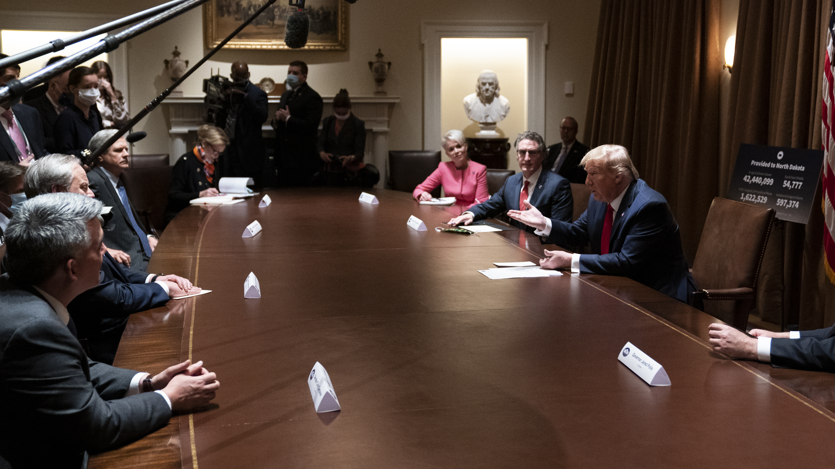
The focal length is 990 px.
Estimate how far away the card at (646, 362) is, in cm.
291.9
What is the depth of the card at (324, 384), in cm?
283.4
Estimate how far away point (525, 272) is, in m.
4.580
